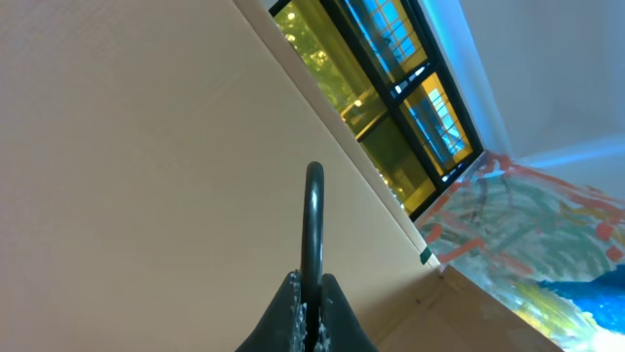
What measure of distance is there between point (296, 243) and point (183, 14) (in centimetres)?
45.5

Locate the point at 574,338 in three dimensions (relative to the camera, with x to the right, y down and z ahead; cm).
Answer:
(177.2, 109.8, 212.6)

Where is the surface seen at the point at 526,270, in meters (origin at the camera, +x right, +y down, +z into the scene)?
(1.696, 0.743, 2.491)

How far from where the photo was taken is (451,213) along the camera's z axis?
9.930ft

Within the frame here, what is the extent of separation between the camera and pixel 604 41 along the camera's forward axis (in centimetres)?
169.9

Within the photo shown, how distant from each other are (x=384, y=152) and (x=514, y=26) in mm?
1230

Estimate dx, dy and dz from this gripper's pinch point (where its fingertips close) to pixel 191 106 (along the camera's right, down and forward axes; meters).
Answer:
(-0.179, -0.138, 0.372)

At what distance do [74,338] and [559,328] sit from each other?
2820 mm

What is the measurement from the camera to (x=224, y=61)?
1.513 ft

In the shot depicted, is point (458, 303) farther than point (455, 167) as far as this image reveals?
No

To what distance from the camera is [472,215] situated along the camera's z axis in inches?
114.77

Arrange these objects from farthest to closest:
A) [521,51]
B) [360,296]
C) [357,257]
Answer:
[521,51], [360,296], [357,257]

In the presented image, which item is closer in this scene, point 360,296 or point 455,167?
point 360,296

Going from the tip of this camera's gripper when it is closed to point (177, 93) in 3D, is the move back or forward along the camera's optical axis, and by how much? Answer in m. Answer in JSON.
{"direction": "forward", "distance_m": 0.356}

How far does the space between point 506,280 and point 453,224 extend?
0.63 metres

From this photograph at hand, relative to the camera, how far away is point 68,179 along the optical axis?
438 mm

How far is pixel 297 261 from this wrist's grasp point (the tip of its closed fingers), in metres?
0.61

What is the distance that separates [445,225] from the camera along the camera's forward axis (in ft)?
9.81

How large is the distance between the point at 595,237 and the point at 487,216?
2.423ft

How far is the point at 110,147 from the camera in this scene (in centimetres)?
44.3

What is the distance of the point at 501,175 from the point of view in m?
2.98

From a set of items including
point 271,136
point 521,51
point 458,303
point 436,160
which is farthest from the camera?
point 436,160

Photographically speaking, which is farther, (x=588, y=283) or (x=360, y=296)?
(x=588, y=283)

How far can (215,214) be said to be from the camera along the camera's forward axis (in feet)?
1.83

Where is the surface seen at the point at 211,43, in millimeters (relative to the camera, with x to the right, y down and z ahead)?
(-144, -188, 445)

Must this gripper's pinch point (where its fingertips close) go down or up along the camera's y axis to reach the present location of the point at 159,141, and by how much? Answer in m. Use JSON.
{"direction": "up", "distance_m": 0.086}

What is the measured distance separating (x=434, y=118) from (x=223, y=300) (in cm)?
261.7
